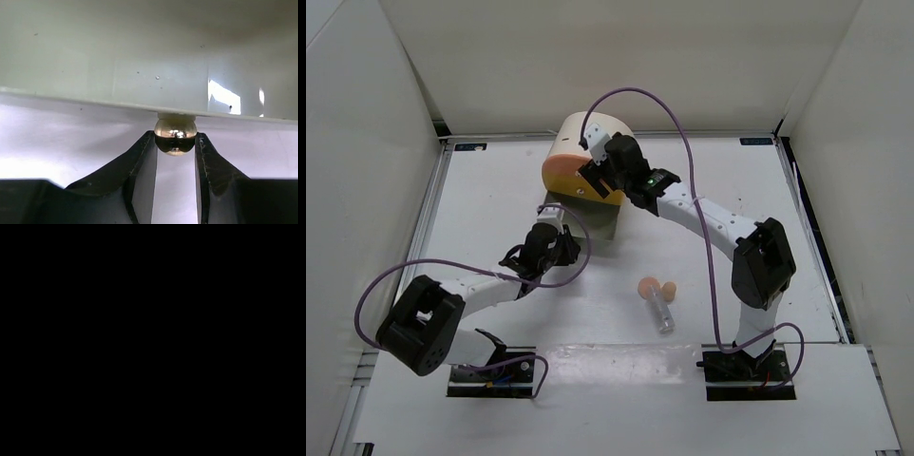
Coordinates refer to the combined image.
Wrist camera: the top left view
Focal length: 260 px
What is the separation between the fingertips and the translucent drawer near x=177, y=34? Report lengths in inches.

3.8 inches.

